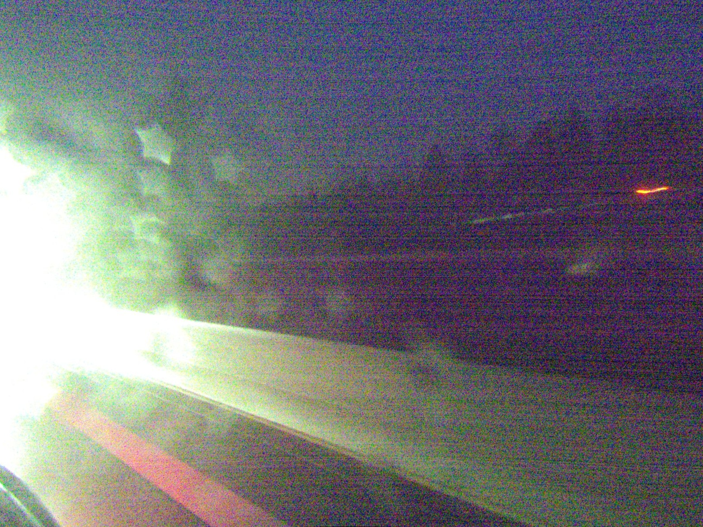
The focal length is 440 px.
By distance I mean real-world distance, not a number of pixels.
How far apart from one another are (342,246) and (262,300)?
126cm

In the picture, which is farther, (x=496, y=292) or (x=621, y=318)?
(x=496, y=292)

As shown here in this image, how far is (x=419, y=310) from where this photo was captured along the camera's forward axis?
13.3 feet

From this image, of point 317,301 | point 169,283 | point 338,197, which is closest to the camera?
point 317,301

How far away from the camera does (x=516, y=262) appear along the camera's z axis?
415cm

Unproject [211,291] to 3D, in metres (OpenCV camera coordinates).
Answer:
(-2.15, 0.42, 6.74)

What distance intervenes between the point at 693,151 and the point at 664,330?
38.3m

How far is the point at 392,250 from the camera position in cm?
549

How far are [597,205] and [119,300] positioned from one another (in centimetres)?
4108

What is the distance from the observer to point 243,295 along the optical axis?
6.06 meters

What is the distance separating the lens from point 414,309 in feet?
13.3

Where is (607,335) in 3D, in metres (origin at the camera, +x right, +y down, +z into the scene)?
(1.65, 0.45, 2.80)

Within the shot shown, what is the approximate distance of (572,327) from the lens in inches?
119

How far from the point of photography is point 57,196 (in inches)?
163

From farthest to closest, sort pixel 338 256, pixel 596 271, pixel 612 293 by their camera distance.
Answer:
1. pixel 338 256
2. pixel 596 271
3. pixel 612 293

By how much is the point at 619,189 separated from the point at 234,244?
53.5 m

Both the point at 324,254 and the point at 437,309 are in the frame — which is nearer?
the point at 437,309

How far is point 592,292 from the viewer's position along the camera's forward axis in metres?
3.38

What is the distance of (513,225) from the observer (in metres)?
46.2

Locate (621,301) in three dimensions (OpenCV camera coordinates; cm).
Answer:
(191, 26, 308)

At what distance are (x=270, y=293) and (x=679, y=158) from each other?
120ft

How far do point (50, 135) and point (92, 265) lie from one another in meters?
13.5

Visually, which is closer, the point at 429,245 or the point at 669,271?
the point at 669,271
